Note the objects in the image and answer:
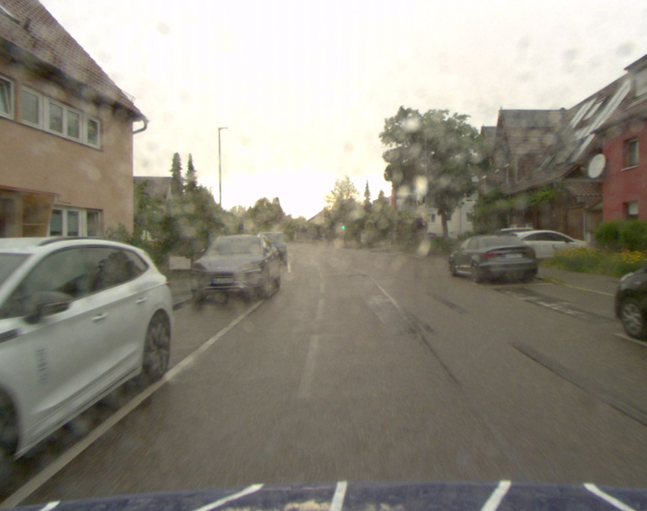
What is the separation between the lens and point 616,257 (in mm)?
13866

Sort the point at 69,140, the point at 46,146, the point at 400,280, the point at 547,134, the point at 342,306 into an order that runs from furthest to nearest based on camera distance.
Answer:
the point at 547,134 > the point at 400,280 > the point at 69,140 > the point at 46,146 > the point at 342,306

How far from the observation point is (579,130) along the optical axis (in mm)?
27167

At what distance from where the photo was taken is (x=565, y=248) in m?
19.7

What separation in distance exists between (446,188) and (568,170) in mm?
12211

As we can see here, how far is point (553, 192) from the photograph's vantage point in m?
23.6

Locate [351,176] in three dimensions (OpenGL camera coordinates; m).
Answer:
(4.66, 12.46, -75.88)

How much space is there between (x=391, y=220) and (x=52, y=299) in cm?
5678

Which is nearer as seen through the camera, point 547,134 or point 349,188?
point 547,134

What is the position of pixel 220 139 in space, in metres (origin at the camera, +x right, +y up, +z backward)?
(-6.12, 7.04, -29.30)

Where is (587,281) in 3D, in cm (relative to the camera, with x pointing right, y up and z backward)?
(764, -75, -1359)

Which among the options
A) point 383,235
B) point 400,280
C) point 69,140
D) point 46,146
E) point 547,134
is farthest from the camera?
point 383,235

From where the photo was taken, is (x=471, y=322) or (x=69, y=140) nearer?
(x=471, y=322)

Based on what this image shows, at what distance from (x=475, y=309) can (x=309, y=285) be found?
7.07 m

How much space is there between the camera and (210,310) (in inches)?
456

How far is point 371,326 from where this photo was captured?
904 cm

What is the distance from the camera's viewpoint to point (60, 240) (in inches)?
516

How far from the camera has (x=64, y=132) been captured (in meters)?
13.1

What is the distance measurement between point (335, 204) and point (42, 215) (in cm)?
6566

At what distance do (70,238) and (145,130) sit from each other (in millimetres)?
4906

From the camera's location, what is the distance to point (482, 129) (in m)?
38.4

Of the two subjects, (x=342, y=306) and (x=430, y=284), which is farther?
(x=430, y=284)

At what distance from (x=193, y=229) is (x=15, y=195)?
11.3 metres
